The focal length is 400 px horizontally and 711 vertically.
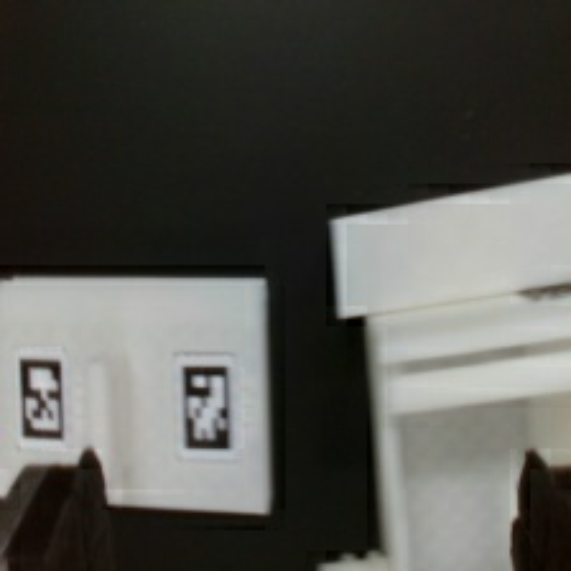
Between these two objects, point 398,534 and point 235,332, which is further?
point 235,332

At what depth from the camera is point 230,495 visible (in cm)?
17.1

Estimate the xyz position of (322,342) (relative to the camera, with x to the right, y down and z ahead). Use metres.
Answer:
(0.014, 0.015, 0.175)

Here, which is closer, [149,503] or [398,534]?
[398,534]

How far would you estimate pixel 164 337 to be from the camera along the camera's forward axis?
0.562 feet

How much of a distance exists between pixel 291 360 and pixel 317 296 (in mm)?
20

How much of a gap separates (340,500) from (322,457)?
0.52 inches

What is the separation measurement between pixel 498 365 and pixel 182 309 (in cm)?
11.9

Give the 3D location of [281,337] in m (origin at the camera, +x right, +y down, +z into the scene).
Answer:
(-0.003, 0.014, 0.177)

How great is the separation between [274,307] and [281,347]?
0.01m

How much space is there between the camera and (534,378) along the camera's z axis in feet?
0.38

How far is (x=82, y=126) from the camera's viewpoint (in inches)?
7.27

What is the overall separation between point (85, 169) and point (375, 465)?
15.1cm

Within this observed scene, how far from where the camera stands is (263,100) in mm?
174

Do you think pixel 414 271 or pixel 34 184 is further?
pixel 34 184

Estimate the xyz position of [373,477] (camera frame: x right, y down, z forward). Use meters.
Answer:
(0.036, 0.048, 0.175)

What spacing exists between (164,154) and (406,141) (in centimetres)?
10.5

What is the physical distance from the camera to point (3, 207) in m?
0.19

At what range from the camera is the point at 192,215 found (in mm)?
180

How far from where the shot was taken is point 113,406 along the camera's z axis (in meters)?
0.17

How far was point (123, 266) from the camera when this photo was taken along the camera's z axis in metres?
0.18
